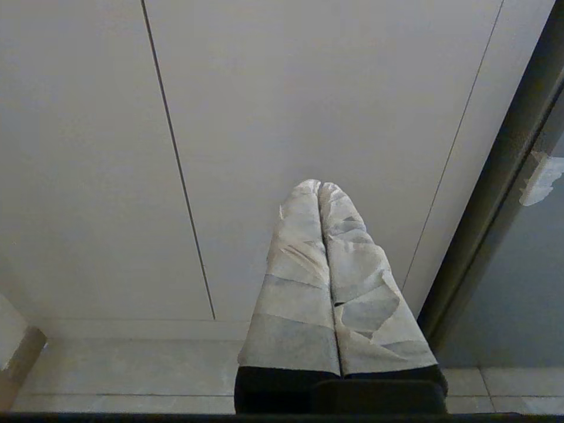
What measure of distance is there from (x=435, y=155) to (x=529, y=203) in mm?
164

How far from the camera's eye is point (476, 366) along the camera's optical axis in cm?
102.9

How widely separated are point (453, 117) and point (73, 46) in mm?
536

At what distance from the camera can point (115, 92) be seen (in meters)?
0.54

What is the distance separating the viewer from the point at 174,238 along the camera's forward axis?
75.6 cm

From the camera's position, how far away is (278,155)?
2.024 feet

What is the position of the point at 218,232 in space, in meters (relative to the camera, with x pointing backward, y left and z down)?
(-0.748, 0.125, 0.042)

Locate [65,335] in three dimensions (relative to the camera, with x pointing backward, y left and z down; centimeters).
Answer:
(-103.0, 58.9, 33.7)

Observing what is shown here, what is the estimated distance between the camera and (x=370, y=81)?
52.8 cm

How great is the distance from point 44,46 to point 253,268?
53.4 cm

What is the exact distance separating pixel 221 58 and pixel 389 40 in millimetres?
219

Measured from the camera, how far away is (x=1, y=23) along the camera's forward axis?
0.47 metres

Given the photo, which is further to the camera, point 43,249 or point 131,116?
point 43,249

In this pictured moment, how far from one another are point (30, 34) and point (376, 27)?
1.427 feet

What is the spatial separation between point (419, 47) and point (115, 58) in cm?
39.8

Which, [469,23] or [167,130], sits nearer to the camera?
[469,23]

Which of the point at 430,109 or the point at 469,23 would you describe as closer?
the point at 469,23

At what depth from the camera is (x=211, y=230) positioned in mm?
740

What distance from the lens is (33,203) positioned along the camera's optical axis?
2.254 feet

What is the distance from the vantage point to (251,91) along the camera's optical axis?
53.8 centimetres

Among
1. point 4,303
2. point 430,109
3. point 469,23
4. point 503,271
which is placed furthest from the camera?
point 4,303

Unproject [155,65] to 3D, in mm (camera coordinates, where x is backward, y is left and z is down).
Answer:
(-513, 170, -196)

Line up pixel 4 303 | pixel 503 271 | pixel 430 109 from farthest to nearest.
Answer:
pixel 4 303
pixel 503 271
pixel 430 109
